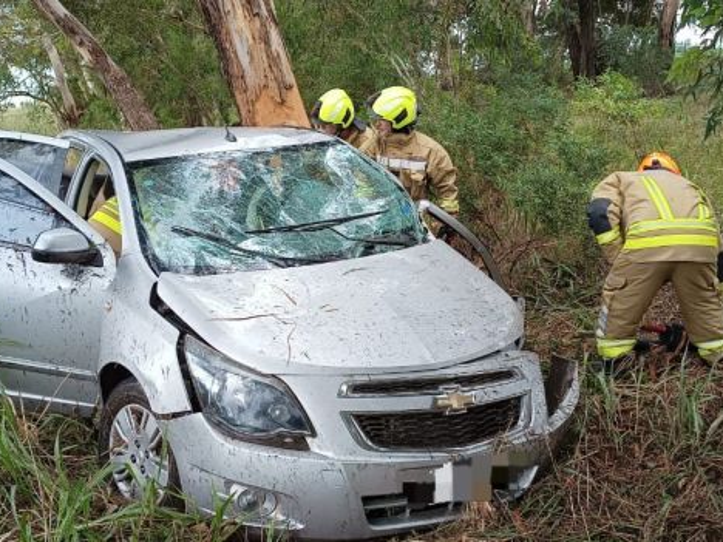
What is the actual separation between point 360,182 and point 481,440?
1.65 metres

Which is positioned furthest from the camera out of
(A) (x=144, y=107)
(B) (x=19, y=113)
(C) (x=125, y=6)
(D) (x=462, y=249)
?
(B) (x=19, y=113)

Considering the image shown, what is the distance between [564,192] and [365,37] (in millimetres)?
4013

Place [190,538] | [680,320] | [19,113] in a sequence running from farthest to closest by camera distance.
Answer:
[19,113] → [680,320] → [190,538]

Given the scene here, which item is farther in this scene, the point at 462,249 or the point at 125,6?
the point at 125,6

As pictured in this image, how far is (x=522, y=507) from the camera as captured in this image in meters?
3.79

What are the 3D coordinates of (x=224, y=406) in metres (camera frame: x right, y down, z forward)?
(-0.44, 0.44, 3.43)

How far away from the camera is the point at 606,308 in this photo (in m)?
5.05

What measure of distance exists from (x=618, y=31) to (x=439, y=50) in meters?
16.5

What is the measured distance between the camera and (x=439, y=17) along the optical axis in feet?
31.4

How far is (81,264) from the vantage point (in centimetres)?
409

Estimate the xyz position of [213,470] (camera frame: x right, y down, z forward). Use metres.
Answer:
(-0.47, 0.64, 3.37)

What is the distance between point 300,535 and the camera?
334cm

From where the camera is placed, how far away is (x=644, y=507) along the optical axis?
12.7 feet

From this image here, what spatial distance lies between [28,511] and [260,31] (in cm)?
459

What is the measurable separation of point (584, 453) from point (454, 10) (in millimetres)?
6054

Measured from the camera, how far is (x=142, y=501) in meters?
3.43

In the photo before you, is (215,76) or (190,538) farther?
(215,76)

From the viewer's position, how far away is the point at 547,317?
6.07 meters

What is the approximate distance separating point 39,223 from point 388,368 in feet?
5.81

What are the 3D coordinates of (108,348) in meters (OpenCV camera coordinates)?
(-0.93, 0.28, 3.85)

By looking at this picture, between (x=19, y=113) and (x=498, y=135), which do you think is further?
(x=19, y=113)

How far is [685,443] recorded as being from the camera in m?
4.22
